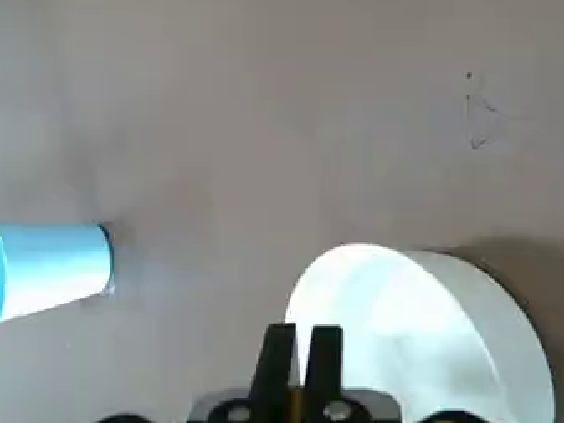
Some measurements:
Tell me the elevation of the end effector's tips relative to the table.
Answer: ~12.0 cm
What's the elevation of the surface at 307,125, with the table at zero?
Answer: ~0.0 cm
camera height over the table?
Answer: ~21.8 cm
